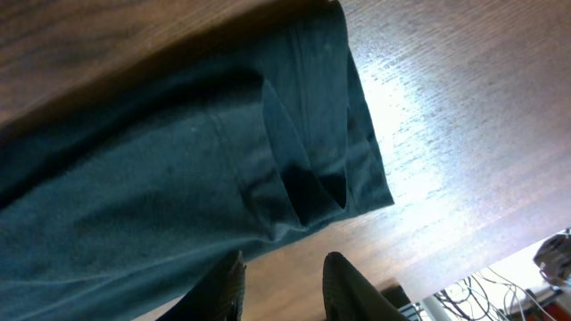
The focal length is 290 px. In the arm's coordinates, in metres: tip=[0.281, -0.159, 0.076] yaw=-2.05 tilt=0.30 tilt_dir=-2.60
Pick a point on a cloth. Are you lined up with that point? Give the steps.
Cloth: at (223, 160)
Where the gripper would land: (248, 150)
Offset right in the image ~ -0.013 m
Offset up in the image ~ -0.005 m
Image right, in the arm's axes = (cos(yaw), sin(yaw)) = (cos(-2.05), sin(-2.05)) = (-0.461, -0.887)
Image up, in the arm's axes = (-sin(yaw), cos(yaw)) = (0.887, -0.461)
Move = offset right * image right + offset up * image up = -0.013 * (-0.461, -0.887) + (-0.005) * (0.887, -0.461) = (0.002, 0.014) m
New position = tip + move = (0.281, -0.159) + (0.002, 0.014) = (0.283, -0.145) m
Length of the move = sqrt(0.002**2 + 0.014**2) = 0.014 m
Lined up (within 0.02 m)? 0.014 < 0.02, so yes
